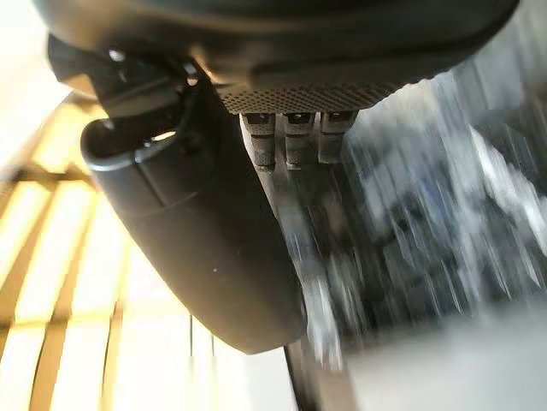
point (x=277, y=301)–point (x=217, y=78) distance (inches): 2.7
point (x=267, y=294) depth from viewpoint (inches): 3.3
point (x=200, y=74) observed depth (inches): 2.1
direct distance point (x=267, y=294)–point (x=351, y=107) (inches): 2.7
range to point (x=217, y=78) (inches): 2.2
